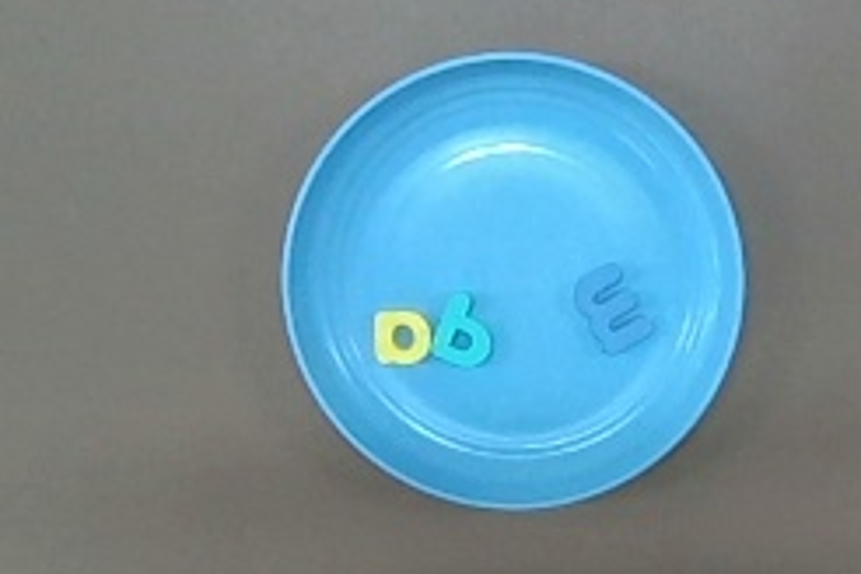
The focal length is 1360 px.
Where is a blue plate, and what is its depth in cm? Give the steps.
Position in the image: (509, 267)
Edges: (350, 118), (675, 442)
Size in pixels = sqrt((675 - 350)**2 + (442 - 118)**2) = 459 px
Real size ~ 19.6 cm
Distance from the camera = focal length * real size / size in pixels = 1360 * 19.6 / 459 = 58.1 cm
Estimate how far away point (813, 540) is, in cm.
62.6
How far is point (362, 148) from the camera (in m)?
0.58
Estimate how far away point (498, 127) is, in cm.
58.9
